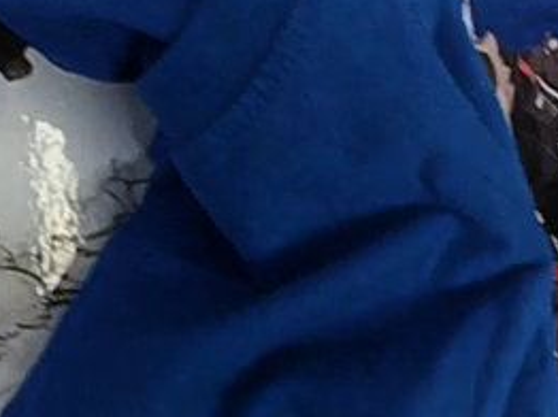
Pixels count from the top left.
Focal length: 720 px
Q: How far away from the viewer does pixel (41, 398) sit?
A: 15.9 cm
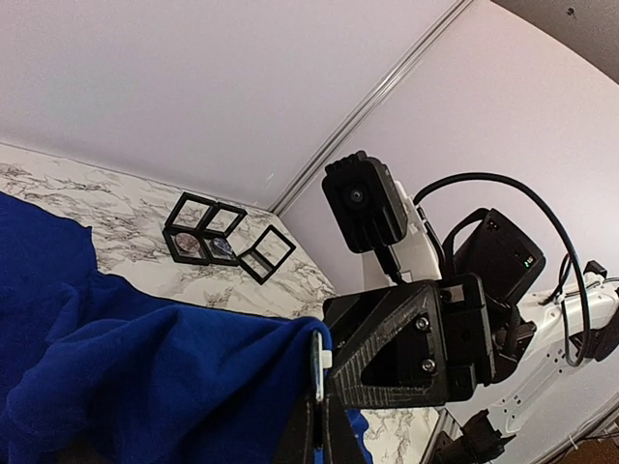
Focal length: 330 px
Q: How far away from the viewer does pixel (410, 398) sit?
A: 12.9 cm
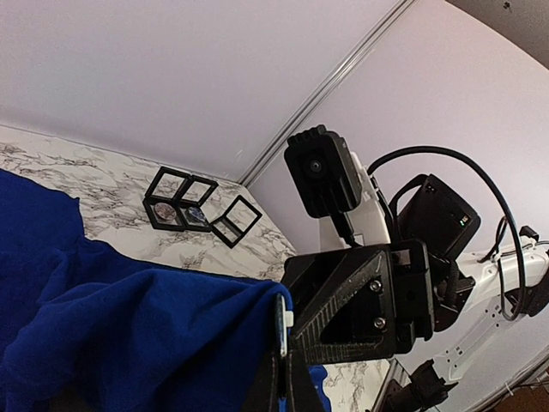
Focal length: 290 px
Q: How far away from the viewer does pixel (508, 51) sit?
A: 58.8 cm
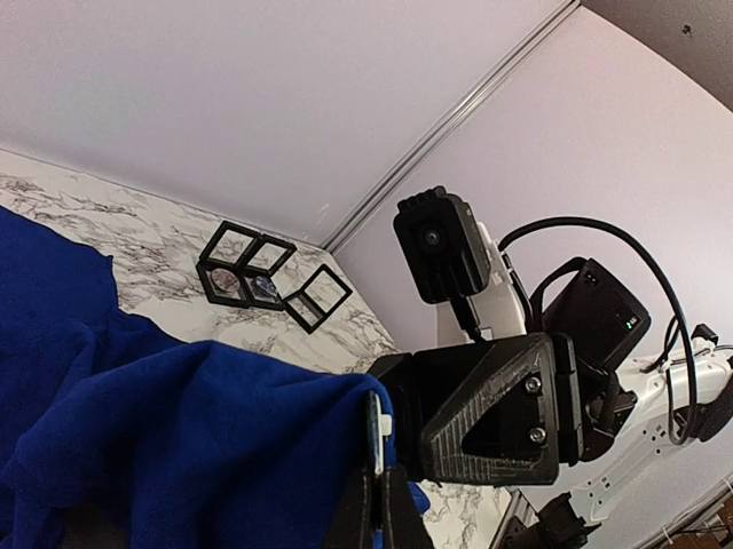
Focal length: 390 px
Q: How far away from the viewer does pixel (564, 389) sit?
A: 15.9 cm
